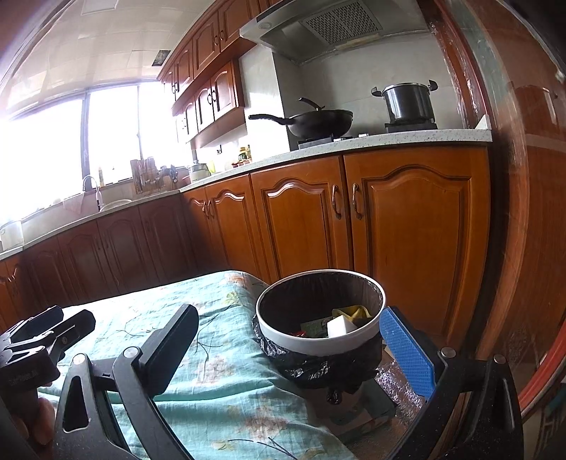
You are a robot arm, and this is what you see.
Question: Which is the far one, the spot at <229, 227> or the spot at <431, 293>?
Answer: The spot at <229, 227>.

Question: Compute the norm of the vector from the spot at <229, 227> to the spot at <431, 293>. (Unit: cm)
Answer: 95.8 cm.

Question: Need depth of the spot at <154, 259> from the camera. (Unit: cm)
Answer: 133.8 cm.

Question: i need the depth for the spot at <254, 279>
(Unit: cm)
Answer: 56.4 cm.

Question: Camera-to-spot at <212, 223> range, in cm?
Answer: 122.4 cm.

